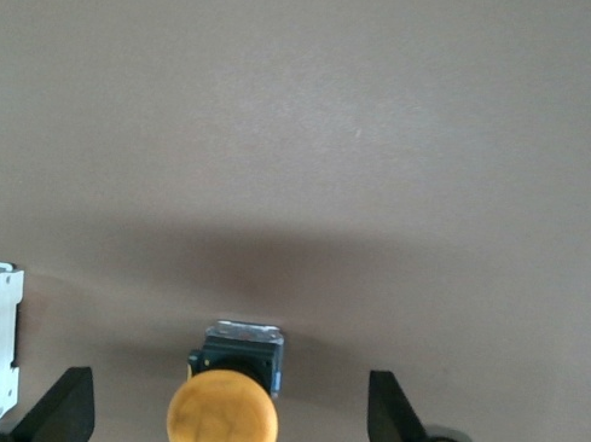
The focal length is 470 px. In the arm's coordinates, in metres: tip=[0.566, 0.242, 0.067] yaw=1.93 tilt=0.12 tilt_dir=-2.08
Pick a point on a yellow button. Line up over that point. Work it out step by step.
Yellow button: pixel (222, 425)
Spot straight below the gripper: (235, 381)
Error right in the image ≈ -0.004 m
Error up in the image ≈ -0.014 m
Image right, in the arm's axes = (cos(yaw), sin(yaw)) = (cos(1.93), sin(1.93)) = (-0.352, 0.936)
Image up, in the arm's axes = (-sin(yaw), cos(yaw)) = (-0.936, -0.352)
Move = error right × image right + error up × image up = -0.004 × (-0.352, 0.936) + (-0.014) × (-0.936, -0.352) = (0.015, 0.001) m
Target = tip + move = (0.566, 0.242) + (0.015, 0.001) = (0.581, 0.243) m
Length of the move = √(0.015² + 0.001²) = 0.015 m
Lined up already (within 0.02 m)? 0.015 < 0.02, so yes
